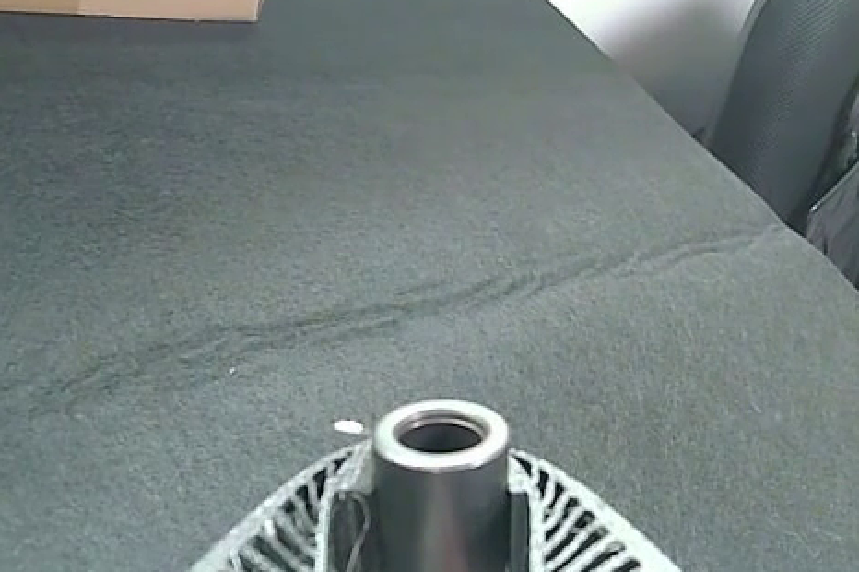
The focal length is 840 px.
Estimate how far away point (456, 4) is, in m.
0.56
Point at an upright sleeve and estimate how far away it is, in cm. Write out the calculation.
Location: (443, 547)
Edges: (373, 536), (509, 536)
Size in pixels = 509 - 373 = 136 px
Actual size ≈ 2.0 cm
Depth = focal length × actual size / size in pixels = 840 × 2.0 / 136 = 12.4 cm
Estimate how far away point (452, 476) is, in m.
0.11
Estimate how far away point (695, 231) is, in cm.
45.2
